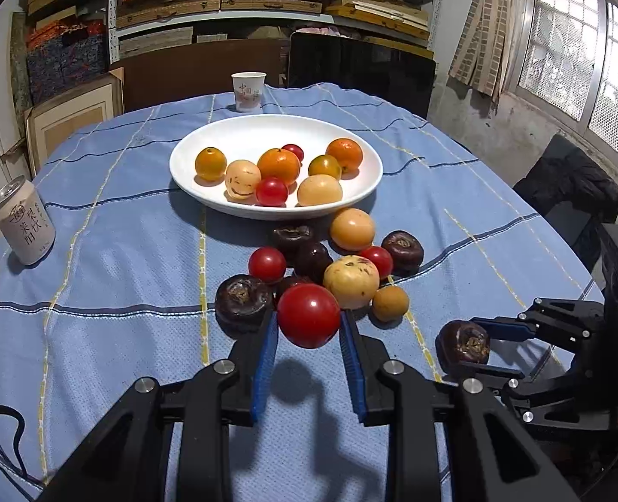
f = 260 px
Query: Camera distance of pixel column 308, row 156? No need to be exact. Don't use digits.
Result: Fourteen inches.
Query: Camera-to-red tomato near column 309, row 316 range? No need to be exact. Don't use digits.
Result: Four inches.
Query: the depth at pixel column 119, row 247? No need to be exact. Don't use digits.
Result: Eight inches.
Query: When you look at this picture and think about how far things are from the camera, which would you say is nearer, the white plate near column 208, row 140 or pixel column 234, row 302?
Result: Pixel column 234, row 302.
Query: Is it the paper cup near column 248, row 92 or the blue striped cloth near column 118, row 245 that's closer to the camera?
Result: The blue striped cloth.
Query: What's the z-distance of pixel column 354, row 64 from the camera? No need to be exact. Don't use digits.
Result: Forty-six inches.
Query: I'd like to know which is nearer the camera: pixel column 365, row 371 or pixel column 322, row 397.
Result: Pixel column 365, row 371.
